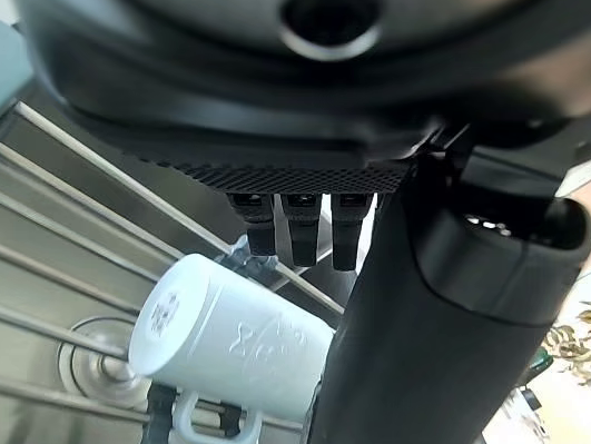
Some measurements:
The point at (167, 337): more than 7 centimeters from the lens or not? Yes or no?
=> Yes.
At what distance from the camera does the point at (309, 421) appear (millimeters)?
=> About 81 millimeters from the camera.
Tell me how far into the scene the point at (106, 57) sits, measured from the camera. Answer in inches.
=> Its depth is about 2 inches.
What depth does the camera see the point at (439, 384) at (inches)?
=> Somewhere near 2 inches.
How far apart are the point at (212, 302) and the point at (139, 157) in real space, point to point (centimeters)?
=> Close to 11 centimeters.
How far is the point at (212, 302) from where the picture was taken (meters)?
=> The point at (212, 302) sits about 0.16 meters away.
